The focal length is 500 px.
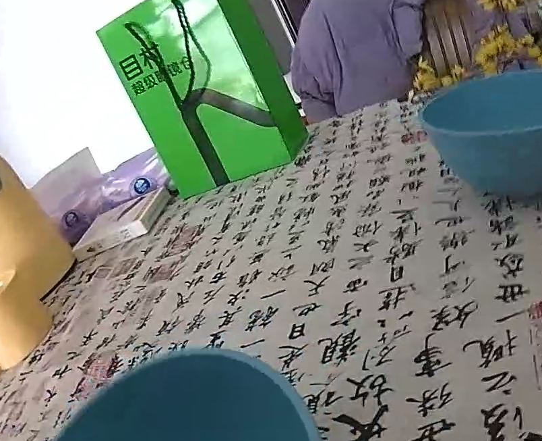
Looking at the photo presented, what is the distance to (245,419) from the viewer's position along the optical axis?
0.571ft

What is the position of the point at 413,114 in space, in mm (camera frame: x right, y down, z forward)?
(173, -139, 606)

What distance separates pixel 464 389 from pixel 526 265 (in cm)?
10.1

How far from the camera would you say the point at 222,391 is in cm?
17.7

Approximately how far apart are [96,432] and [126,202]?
0.58m

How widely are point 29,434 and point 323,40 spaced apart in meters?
1.06

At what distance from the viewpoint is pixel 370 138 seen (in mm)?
581

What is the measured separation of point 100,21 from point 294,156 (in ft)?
8.54

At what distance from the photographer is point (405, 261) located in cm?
33.5

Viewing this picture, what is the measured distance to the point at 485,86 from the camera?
0.40m

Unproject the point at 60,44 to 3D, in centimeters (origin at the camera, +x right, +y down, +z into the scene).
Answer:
(-130.9, -116.8, 283.8)

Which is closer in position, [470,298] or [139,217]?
[470,298]

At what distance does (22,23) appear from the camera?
9.169 ft

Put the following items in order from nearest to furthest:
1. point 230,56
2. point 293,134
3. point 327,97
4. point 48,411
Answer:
point 48,411 < point 230,56 < point 293,134 < point 327,97

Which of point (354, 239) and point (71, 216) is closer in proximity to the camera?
point (354, 239)

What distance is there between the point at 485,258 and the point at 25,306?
1.527 feet

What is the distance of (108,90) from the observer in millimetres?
2943

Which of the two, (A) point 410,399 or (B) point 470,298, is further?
(B) point 470,298

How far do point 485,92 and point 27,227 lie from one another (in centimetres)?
55.8

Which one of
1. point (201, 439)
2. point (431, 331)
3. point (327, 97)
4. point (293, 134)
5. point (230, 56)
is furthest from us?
point (327, 97)

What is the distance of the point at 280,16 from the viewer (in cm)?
456.1

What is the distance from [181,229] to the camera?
58.6 centimetres

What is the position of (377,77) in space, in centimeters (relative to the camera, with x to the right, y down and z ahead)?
(23.8, -34.7, 114.1)
